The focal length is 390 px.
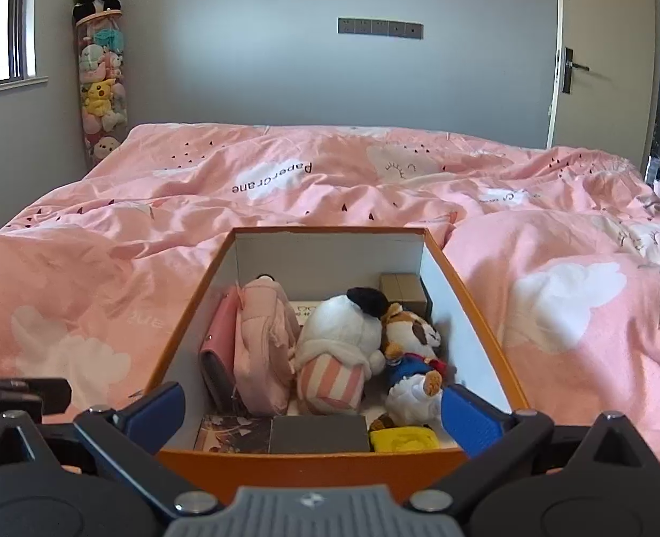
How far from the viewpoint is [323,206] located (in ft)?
2.322

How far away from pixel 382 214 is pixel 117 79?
2038mm

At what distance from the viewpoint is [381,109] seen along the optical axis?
2086mm

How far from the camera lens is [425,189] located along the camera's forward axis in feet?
2.389

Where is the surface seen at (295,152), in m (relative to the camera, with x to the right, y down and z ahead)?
(-0.075, -0.256, 0.857)

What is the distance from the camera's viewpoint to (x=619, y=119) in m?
1.800

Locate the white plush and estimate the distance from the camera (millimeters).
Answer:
(340, 345), 324 millimeters

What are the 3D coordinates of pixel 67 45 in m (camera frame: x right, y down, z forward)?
(-1.453, -1.293, 1.642)

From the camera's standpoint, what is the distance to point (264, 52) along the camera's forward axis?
1912 mm

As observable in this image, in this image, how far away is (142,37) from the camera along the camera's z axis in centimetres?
182.3

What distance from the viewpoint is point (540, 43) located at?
5.880 feet

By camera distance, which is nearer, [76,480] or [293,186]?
[76,480]

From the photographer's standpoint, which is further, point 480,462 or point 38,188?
point 38,188

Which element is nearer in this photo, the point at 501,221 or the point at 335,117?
the point at 501,221

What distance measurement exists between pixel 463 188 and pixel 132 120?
2040mm

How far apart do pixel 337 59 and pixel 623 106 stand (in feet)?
5.615

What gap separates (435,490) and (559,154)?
1.326 meters

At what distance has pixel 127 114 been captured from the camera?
2029mm

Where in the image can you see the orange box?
[321, 458]
